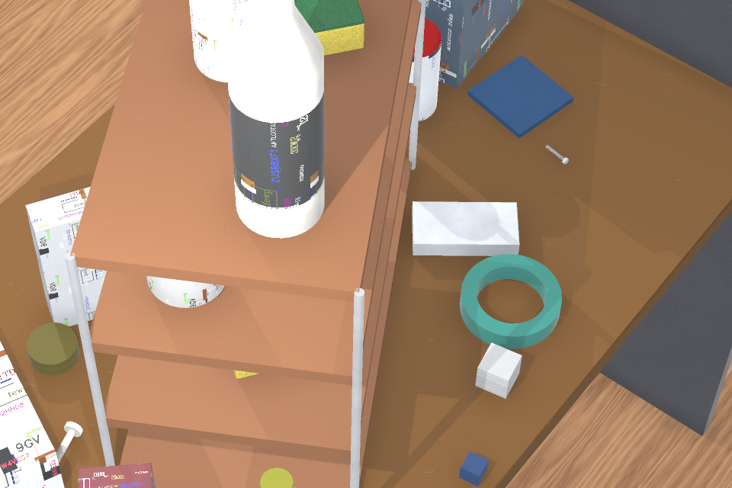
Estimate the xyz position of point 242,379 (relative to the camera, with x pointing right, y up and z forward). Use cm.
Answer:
(-12.0, -13.1, 174.4)

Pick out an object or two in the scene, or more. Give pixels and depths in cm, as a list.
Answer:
- bolt [71,433]: 185.7 cm

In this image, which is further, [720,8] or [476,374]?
[720,8]

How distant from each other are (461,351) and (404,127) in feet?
0.819

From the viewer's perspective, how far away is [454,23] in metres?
2.082

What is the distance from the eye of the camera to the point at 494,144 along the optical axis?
6.941 ft

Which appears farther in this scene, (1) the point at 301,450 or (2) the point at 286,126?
(1) the point at 301,450

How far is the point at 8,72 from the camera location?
313.4 cm

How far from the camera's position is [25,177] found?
2.995 metres

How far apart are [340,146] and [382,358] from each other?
412 mm

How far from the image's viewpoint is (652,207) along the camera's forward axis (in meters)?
2.063

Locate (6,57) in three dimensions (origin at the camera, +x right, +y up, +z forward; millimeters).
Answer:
(-631, 327, 3154)

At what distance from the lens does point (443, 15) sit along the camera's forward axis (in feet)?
6.833

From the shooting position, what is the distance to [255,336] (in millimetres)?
1617

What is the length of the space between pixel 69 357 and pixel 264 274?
47.6 centimetres

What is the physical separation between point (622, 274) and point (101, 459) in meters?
0.609

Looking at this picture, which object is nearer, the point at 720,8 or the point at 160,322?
the point at 160,322

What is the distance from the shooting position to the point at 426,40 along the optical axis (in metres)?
2.047
